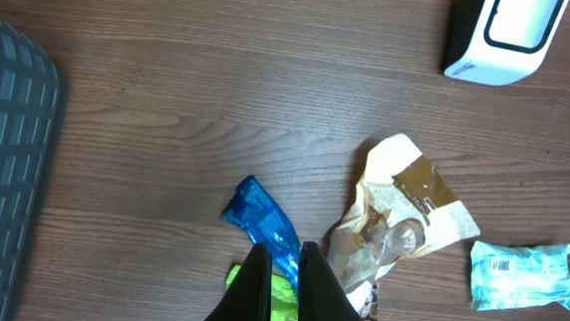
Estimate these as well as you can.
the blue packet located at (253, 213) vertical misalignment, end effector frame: down by 6.0 in
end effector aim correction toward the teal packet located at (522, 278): right by 11.4 in, then down by 9.3 in
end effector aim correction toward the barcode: right by 10.3 in, then down by 8.8 in
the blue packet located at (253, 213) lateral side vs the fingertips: left
